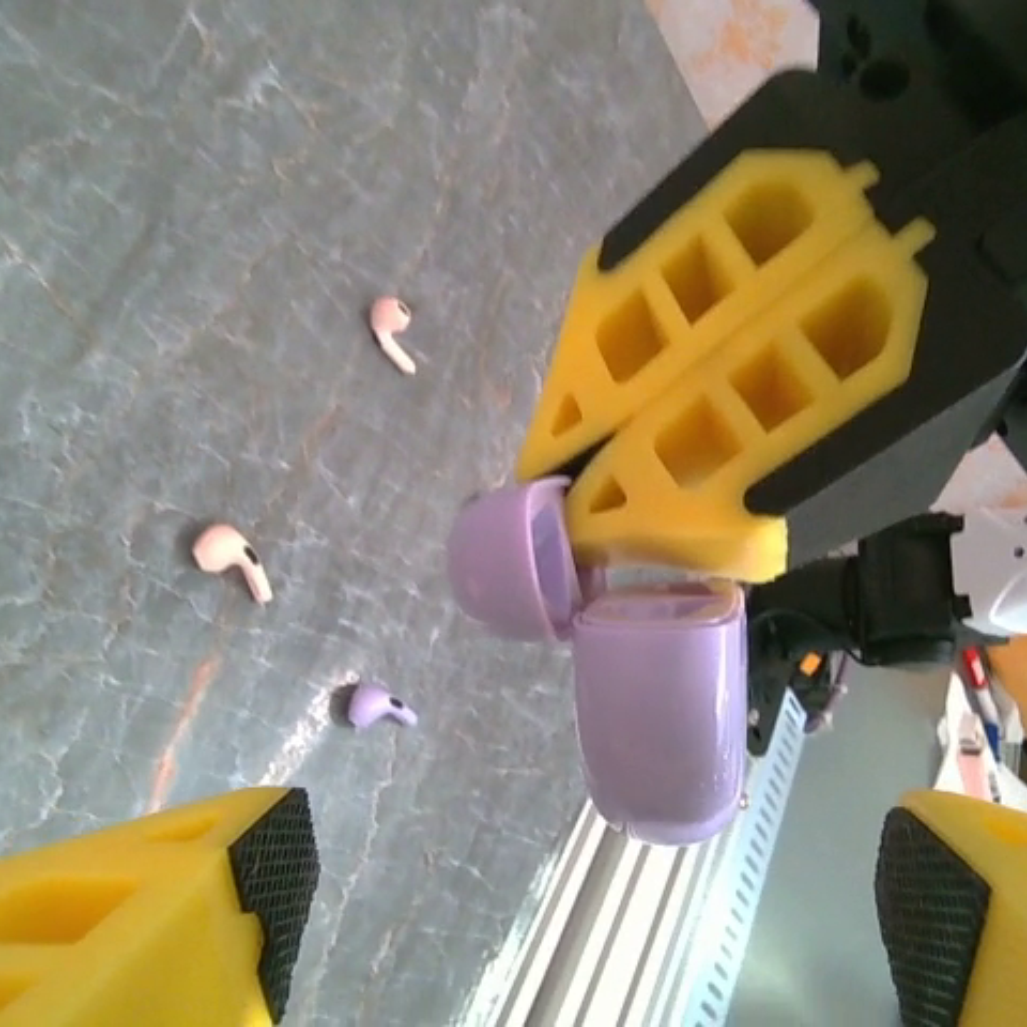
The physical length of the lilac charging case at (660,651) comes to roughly 1.3 inches.
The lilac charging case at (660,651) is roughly 0.8 inches across.
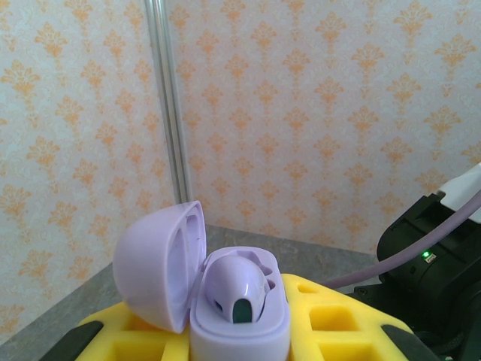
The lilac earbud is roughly 0.6 inches across.
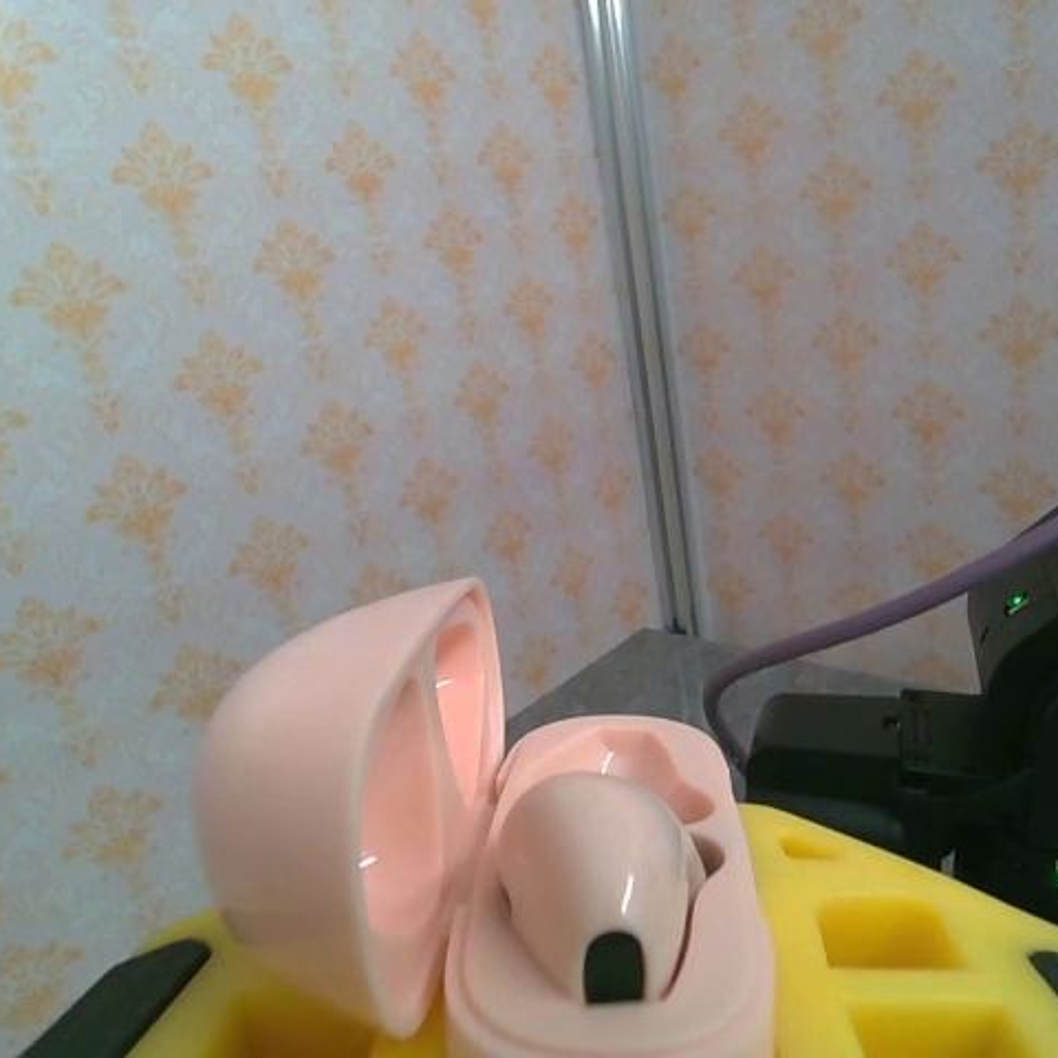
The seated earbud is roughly 0.6 inches across.
